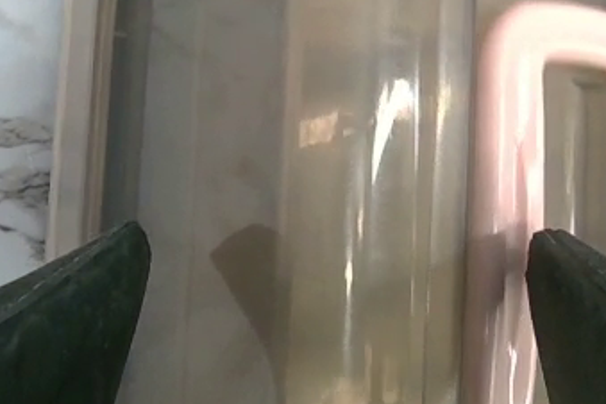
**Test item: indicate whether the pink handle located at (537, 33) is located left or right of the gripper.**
I'm going with right.

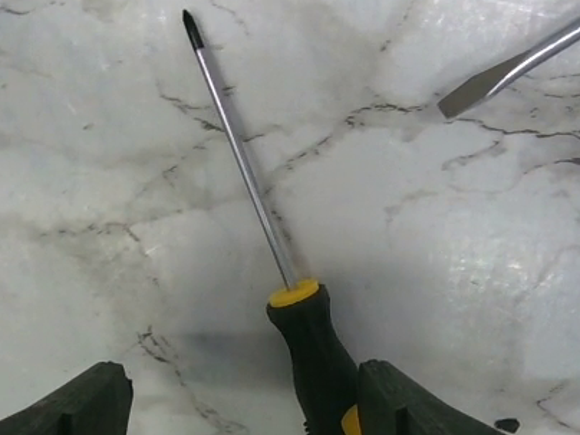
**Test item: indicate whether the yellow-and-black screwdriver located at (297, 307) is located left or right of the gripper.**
I'm going with right.

